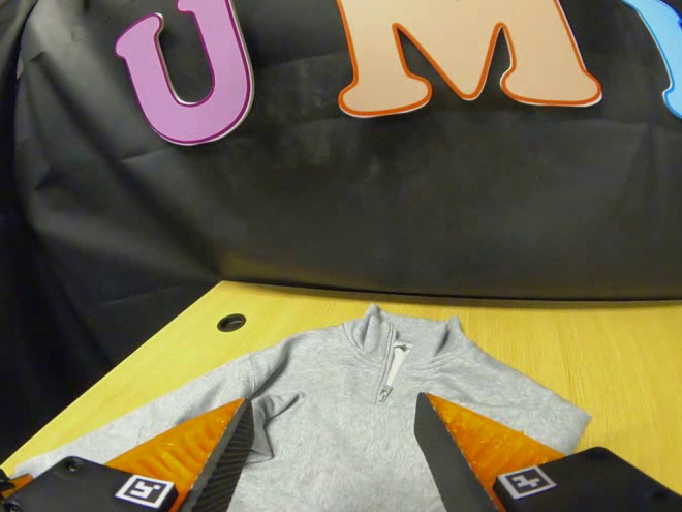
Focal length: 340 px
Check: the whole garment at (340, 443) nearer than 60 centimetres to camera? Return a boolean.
true
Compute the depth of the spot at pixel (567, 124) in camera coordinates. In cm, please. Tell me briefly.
The distance from the camera to the spot at pixel (567, 124) is 33.3 centimetres.
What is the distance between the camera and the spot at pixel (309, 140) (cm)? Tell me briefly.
The spot at pixel (309, 140) appears at a camera distance of 45.0 centimetres.
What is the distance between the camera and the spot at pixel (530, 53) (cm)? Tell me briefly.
Looking through the camera, the spot at pixel (530, 53) is about 30.0 centimetres away.
